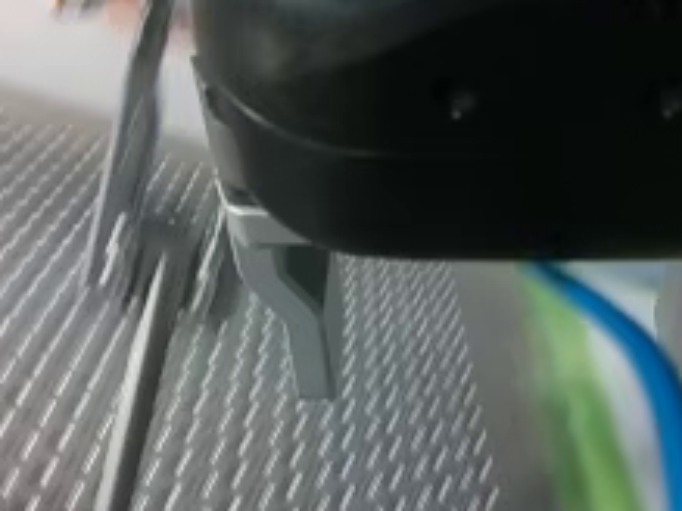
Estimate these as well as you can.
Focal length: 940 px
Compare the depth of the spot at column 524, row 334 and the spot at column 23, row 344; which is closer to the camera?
spot at column 23, row 344
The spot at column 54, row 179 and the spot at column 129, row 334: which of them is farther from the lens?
spot at column 54, row 179
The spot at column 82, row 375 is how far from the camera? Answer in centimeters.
37.3
